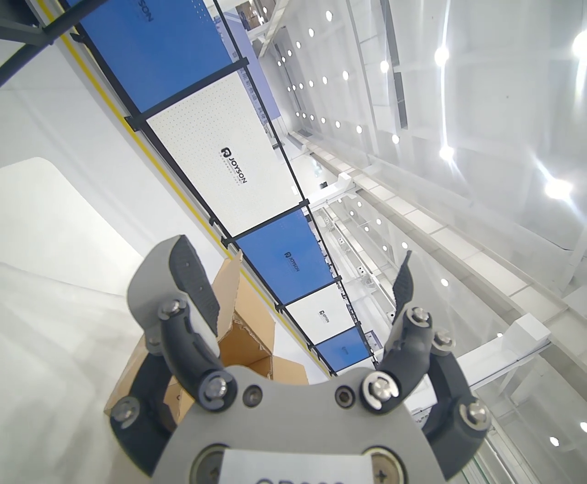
* **the white perforated panel located at [234, 167] observed depth (m):** 2.30
* **the white label located at [298, 468] z-depth (m):** 0.04
* **camera-to-blue panel located at [316, 257] distance (m):** 3.15
* **viewer distance to the spot at [119, 93] (m):** 1.83
